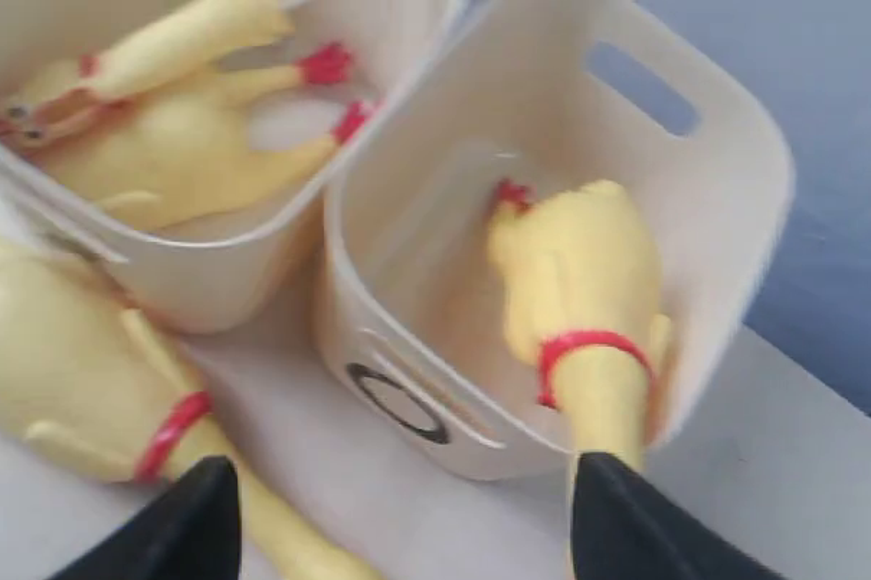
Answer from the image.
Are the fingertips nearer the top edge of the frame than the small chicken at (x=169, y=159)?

no

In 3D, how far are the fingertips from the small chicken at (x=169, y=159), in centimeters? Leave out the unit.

30

